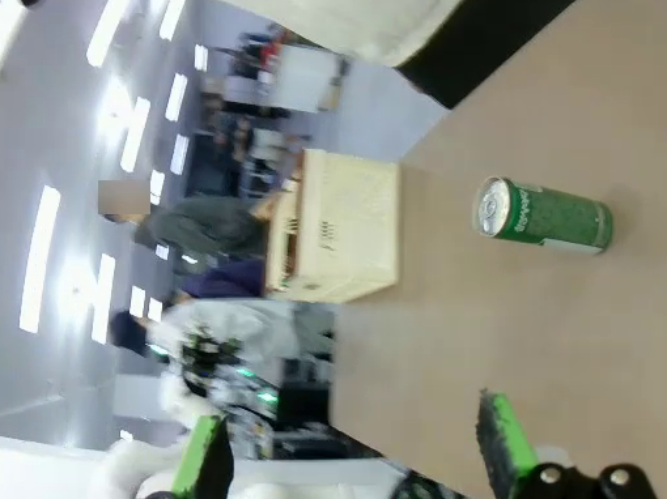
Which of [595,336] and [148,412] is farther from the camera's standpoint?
[148,412]

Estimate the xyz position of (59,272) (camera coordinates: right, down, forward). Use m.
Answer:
(-2.162, 0.145, 3.257)

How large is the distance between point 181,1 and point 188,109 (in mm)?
1539

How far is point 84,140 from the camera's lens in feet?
11.416

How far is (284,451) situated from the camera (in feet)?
10.595

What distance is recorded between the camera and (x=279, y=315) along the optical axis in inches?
81.93

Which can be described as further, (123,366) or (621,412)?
(123,366)

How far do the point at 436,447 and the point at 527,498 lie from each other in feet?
2.071

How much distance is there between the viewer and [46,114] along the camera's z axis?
2.660 metres

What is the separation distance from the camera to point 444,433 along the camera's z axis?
2.107ft

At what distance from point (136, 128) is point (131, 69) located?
723mm

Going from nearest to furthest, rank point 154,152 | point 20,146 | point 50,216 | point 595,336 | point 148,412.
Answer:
point 595,336 < point 20,146 < point 50,216 < point 148,412 < point 154,152

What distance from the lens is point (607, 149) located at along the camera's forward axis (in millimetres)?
404

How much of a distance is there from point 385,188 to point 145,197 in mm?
1577

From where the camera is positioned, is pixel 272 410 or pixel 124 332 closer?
pixel 124 332

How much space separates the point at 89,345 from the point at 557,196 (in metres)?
4.607

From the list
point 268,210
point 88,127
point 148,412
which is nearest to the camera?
point 268,210

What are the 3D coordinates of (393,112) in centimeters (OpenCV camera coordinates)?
(44.1, -104.2, 343.6)

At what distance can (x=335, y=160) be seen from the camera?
2.934ft

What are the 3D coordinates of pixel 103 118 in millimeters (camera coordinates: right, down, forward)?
(-2105, -1227, 3840)

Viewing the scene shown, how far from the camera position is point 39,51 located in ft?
7.685

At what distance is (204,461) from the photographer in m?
0.112

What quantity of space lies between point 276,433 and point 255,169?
398.3 centimetres
